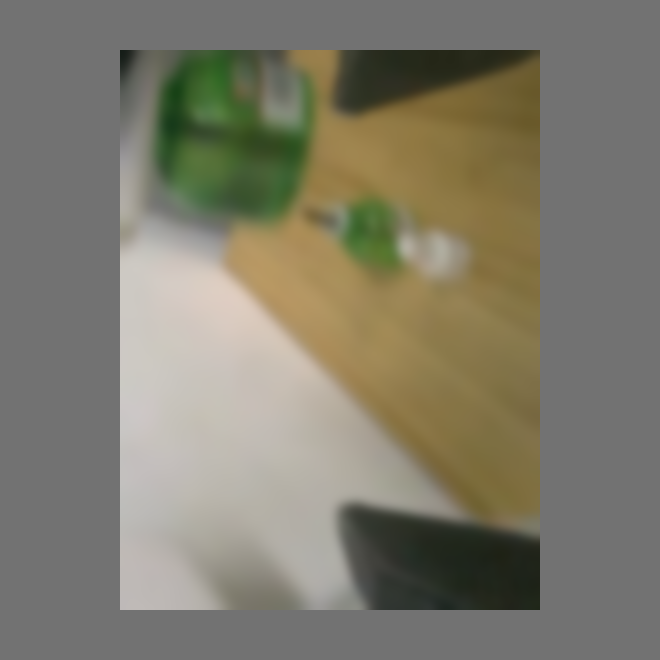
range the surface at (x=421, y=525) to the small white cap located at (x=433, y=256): 30.2 cm
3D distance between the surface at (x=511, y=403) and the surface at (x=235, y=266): 39.6 cm
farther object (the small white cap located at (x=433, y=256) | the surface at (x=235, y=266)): The surface at (x=235, y=266)
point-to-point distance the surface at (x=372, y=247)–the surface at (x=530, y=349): 13.3 cm
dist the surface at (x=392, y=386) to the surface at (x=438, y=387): 4.3 cm
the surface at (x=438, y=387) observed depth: 37.5 cm
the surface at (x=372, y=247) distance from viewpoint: 40.4 cm
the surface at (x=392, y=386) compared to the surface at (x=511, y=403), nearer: The surface at (x=511, y=403)
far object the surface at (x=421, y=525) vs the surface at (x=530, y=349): The surface at (x=530, y=349)
